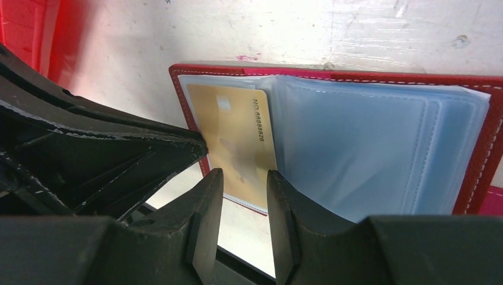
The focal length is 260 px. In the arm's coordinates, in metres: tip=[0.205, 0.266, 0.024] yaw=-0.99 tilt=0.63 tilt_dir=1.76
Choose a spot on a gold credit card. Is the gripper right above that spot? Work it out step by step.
Gold credit card: pixel (229, 108)
Going straight down, the gripper lands at: (255, 162)
Gap right in the image ≈ -0.017 m
Gap up in the image ≈ 0.032 m
Image right, in the arm's axes = (cos(yaw), sin(yaw)) = (cos(-0.99), sin(-0.99)) = (0.549, -0.836)
Image up, in the arm's axes = (-sin(yaw), cos(yaw)) = (0.836, 0.549)
Move = gap right · image right + gap up · image up = -0.017 · (0.549, -0.836) + 0.032 · (0.836, 0.549) = (0.017, 0.032) m
New position = tip + move = (0.205, 0.266) + (0.017, 0.032) = (0.222, 0.298) m
Length of the move = √(0.017² + 0.032²) = 0.036 m
Lined up (within 0.02 m)? 0.036 ≥ 0.02, so no
